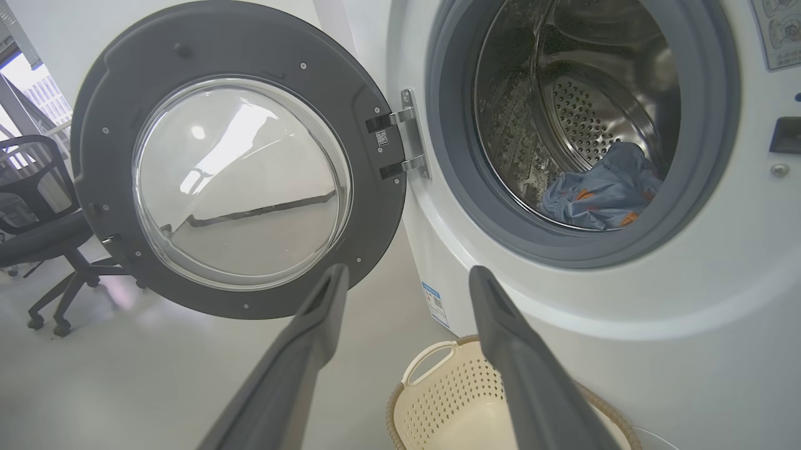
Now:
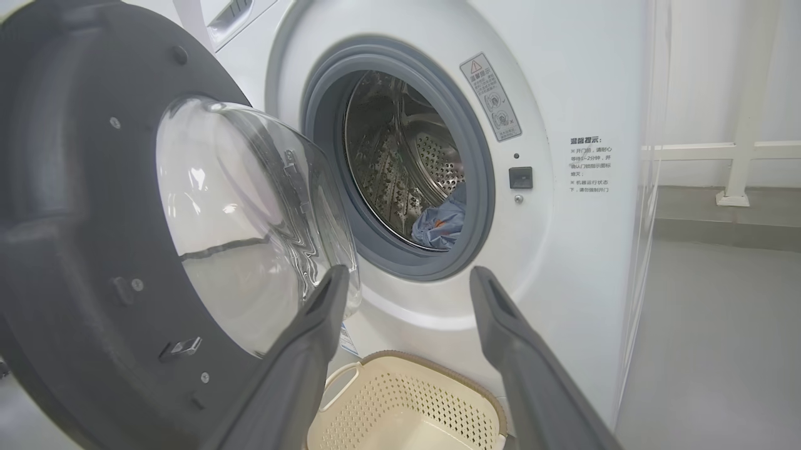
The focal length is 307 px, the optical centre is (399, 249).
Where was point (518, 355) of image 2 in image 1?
on the gripper
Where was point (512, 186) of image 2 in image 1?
[774, 148]
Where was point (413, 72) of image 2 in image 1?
out of view
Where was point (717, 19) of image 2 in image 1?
out of view
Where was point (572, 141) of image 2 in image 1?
out of view
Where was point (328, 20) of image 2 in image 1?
out of view
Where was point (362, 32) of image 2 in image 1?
out of view
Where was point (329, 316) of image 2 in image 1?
on the gripper
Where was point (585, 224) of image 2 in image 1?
out of view
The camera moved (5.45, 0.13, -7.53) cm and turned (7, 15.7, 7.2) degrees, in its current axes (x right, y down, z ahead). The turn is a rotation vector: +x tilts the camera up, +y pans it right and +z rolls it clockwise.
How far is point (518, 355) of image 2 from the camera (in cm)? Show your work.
Same point in image 1: it moves with the camera, so can't triangulate
Depth ≈ 7.0 cm
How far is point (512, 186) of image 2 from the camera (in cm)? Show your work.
Same point in image 1: (774, 148)
Lens distortion: too large to triangulate
Depth ≈ 31.8 cm
